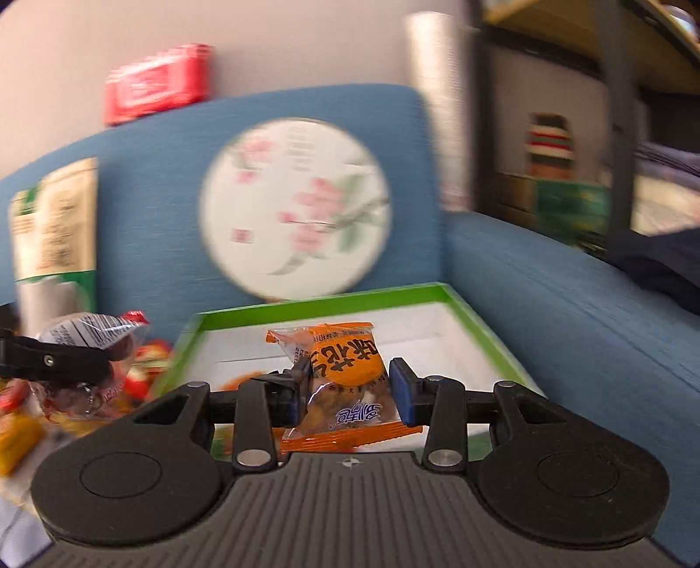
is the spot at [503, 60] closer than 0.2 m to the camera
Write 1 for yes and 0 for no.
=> 0
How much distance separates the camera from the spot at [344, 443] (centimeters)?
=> 11.9
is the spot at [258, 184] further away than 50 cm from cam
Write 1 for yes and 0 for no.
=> 0
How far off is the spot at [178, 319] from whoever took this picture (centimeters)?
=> 35.5
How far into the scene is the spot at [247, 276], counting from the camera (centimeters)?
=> 34.7
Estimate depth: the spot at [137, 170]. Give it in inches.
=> 13.2
